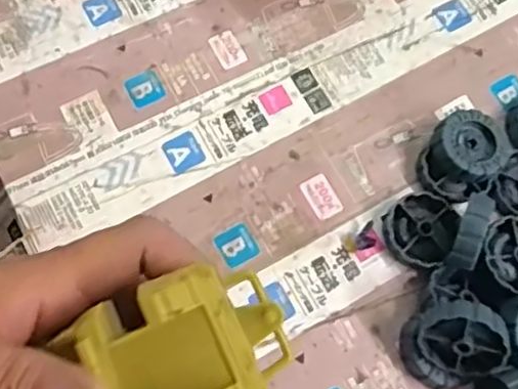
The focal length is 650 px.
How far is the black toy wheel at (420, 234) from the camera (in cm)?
35.5
